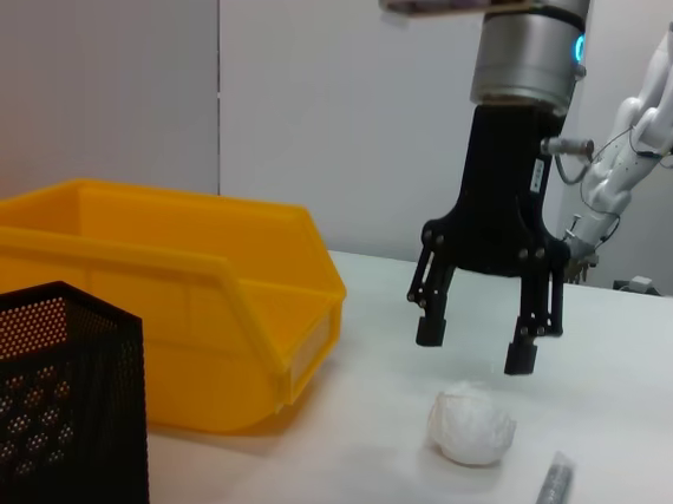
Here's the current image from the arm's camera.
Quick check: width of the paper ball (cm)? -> 5.1 cm
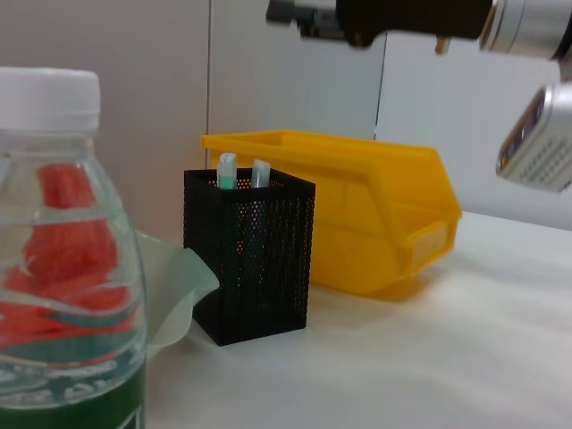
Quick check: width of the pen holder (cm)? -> 7.9 cm
